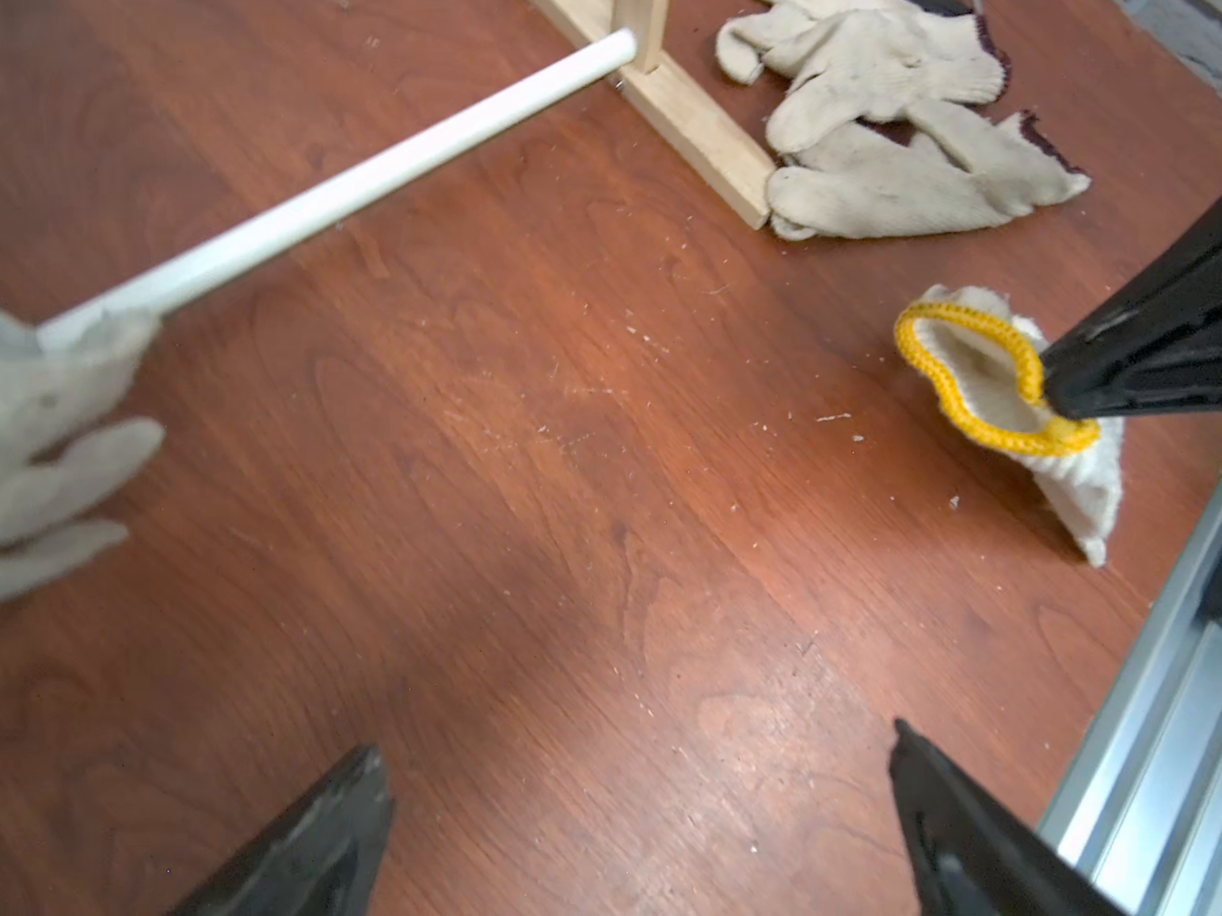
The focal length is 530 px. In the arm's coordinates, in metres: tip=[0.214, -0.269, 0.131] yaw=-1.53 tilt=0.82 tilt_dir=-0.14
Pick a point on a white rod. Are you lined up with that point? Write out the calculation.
White rod: at (274, 231)
Spot straight below the gripper: (590, 700)
Error right in the picture ≈ -0.135 m
Error up in the picture ≈ 0.171 m
Picture right, in the arm's axes = (cos(yaw), sin(yaw)) = (cos(-1.53), sin(-1.53)) = (0.041, -0.999)
Picture up, in the arm's axes = (-sin(yaw), cos(yaw)) = (0.999, 0.041)
Move = error right × picture right + error up × picture up = -0.135 × (0.041, -0.999) + 0.171 × (0.999, 0.041) = (0.165, 0.142) m
Target = tip + move = (0.214, -0.269) + (0.165, 0.142) = (0.379, -0.127) m
Length of the move = √(0.165² + 0.142²) = 0.218 m
Lined up (within 0.02 m)? 0.218 ≥ 0.02, so no
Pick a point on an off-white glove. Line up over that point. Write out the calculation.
Off-white glove: at (971, 175)
Spot straight below the gripper: (590, 700)
Error right in the picture ≈ 0.210 m
Error up in the picture ≈ 0.258 m
Picture right, in the arm's axes = (cos(yaw), sin(yaw)) = (cos(-1.53), sin(-1.53)) = (0.041, -0.999)
Picture up, in the arm's axes = (-sin(yaw), cos(yaw)) = (0.999, 0.041)
Move = error right × picture right + error up × picture up = 0.210 × (0.041, -0.999) + 0.258 × (0.999, 0.041) = (0.266, -0.199) m
Target = tip + move = (0.214, -0.269) + (0.266, -0.199) = (0.480, -0.468) m
Length of the move = √(0.266² + (-0.199)²) = 0.332 m
Lined up before moving (within 0.02 m)? 0.332 ≥ 0.02, so no
